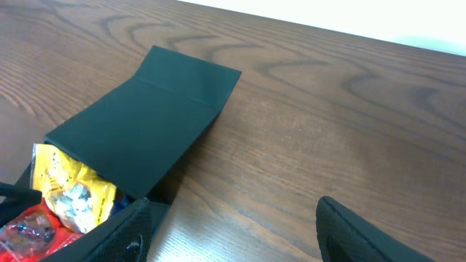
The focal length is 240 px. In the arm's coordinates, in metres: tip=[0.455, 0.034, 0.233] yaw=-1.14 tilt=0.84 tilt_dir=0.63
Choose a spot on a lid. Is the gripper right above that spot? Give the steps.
Lid: at (129, 135)
Going straight down, the gripper lands at: (271, 224)
Error right in the picture ≈ -0.198 m
Error up in the picture ≈ 0.122 m
Picture right, in the arm's axes = (cos(yaw), sin(yaw)) = (cos(-1.14), sin(-1.14)) = (0.418, -0.909)
Picture up, in the arm's axes = (-sin(yaw), cos(yaw)) = (0.909, 0.418)
Move = error right × picture right + error up × picture up = -0.198 × (0.418, -0.909) + 0.122 × (0.909, 0.418) = (0.028, 0.231) m
Target = tip + move = (0.455, 0.034) + (0.028, 0.231) = (0.483, 0.265) m
Distance to move = √(0.028² + 0.231²) = 0.233 m
Lined up (within 0.02 m)? 0.233 ≥ 0.02, so no
